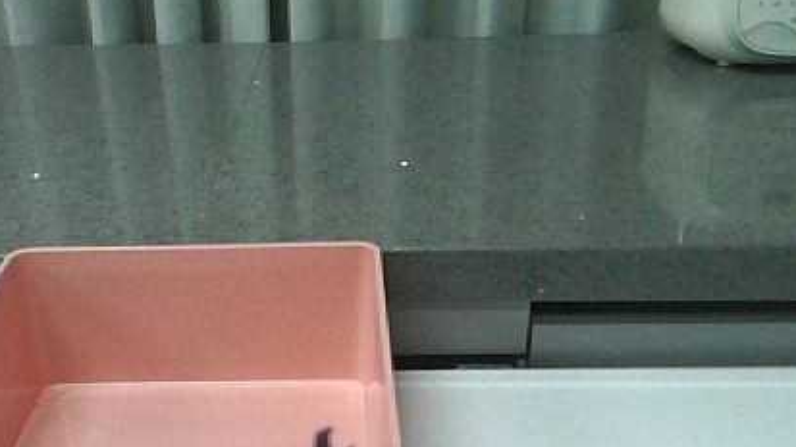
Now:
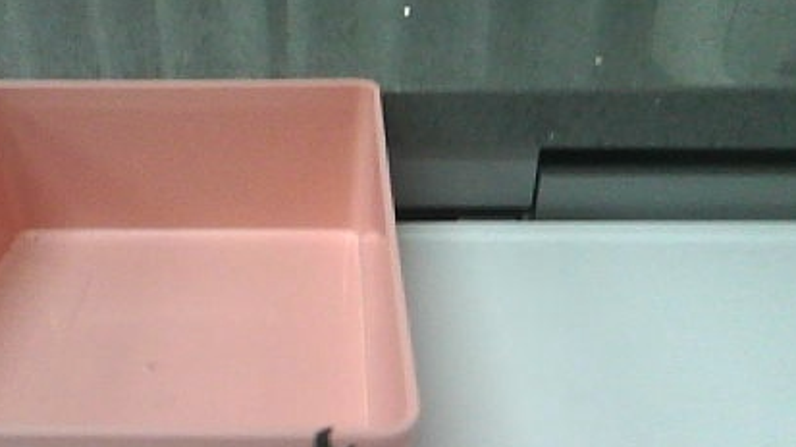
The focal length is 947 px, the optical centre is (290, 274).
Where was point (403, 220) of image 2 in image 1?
[402, 369]
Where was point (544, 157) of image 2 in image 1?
[536, 308]
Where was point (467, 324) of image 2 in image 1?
out of view
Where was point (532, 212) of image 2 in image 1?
[527, 360]
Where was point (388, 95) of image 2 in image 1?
[388, 254]
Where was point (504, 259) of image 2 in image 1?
[502, 406]
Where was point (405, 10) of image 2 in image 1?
[403, 162]
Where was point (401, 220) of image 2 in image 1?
[400, 370]
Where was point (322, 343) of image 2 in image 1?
out of view
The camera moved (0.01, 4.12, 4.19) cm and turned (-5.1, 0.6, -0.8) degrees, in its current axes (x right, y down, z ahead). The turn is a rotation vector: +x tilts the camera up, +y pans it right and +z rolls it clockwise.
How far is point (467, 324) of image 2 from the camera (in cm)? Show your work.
In image 1: out of view, so can't triangulate
Estimated depth ≈ 51.9 cm
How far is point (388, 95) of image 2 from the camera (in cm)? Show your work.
In image 1: (388, 254)
Lens distortion: small
With the camera's turn undone = (388, 254) rotated by (5.1, -0.6, 0.8) degrees = (379, 171)
Shift in y = 171 - 95 = 76 px
Pixels from centre = 171 - 274 = -103 px
Depth = (focal length * move down - pixels from centre * move ahead) / shift = (947 * 4.12 - (-103) * 4.19) / 76 = (3901.64 - (-431.57)) / 76 = 4333.21 / 76 = 57.0 cm
